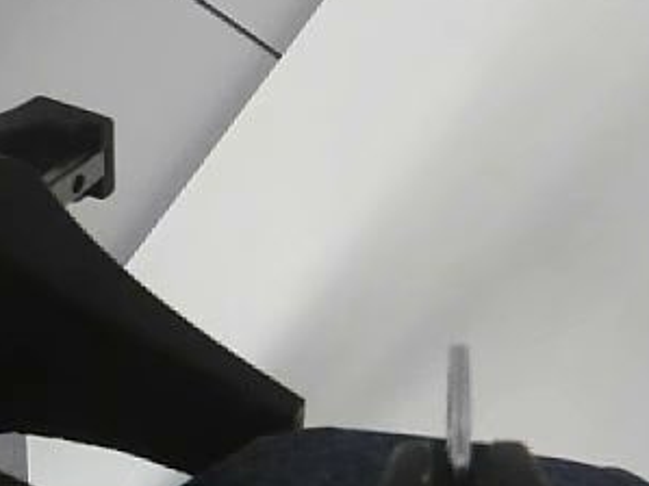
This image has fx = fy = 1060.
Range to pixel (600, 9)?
Approximately 0.474 m

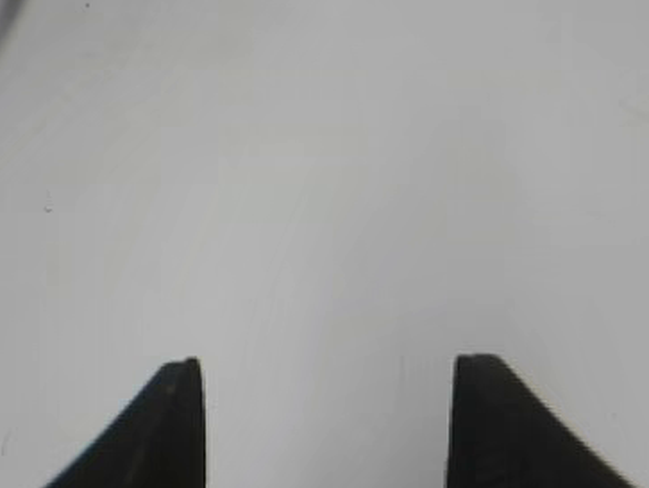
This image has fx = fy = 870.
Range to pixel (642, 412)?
Approximately 0.348 m

